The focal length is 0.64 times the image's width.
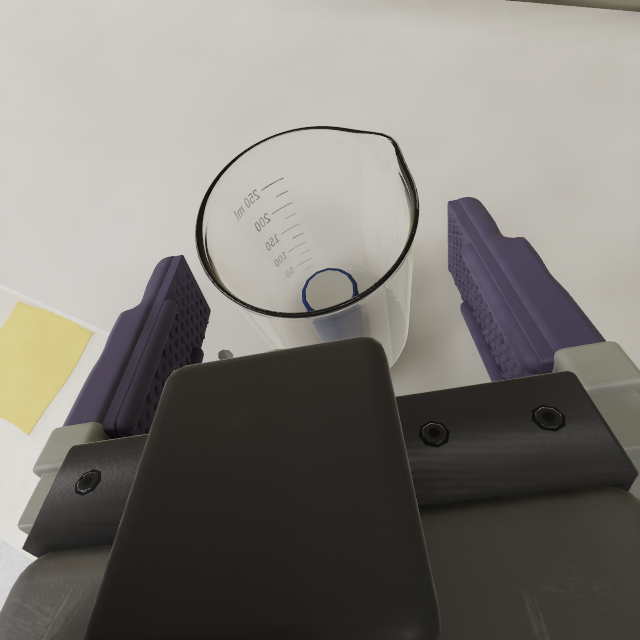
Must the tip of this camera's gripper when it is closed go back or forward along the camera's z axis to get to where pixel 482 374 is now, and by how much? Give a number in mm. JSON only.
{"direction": "forward", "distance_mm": 38}

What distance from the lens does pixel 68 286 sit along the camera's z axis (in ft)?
0.84

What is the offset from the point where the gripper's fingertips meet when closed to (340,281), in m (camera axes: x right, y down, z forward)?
(0.009, 0.006, 0.024)

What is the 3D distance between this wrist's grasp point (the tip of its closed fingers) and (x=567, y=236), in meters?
0.14

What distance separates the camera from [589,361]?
81mm

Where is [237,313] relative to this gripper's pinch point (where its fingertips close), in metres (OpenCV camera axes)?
(-0.045, 0.019, 0.072)

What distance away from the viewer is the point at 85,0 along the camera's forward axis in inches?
15.00

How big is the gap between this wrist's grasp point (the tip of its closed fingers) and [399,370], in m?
0.08

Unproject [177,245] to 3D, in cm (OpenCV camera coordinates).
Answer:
(-8.7, -4.5, 25.4)

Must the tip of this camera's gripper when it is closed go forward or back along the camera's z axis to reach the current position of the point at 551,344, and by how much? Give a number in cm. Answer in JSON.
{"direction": "back", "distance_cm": 6.9}

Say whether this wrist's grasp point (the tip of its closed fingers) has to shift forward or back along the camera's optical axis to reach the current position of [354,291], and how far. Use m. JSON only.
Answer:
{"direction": "forward", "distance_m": 0.022}

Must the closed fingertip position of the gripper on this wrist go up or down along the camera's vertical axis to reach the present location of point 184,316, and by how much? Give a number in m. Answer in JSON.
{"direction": "down", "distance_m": 0.021}

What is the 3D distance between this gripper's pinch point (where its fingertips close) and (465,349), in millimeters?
90

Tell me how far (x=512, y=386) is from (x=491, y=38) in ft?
0.97

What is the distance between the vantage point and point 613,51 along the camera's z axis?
254 millimetres

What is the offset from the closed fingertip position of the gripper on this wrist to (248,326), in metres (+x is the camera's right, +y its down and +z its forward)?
(-0.038, 0.026, 0.068)

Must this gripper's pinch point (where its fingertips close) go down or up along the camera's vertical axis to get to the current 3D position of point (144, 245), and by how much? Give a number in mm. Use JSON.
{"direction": "up", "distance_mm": 24}

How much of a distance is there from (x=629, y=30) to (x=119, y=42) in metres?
0.37

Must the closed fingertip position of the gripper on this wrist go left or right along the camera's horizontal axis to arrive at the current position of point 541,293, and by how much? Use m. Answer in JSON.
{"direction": "right", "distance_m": 0.053}

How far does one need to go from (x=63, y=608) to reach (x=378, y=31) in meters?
0.35
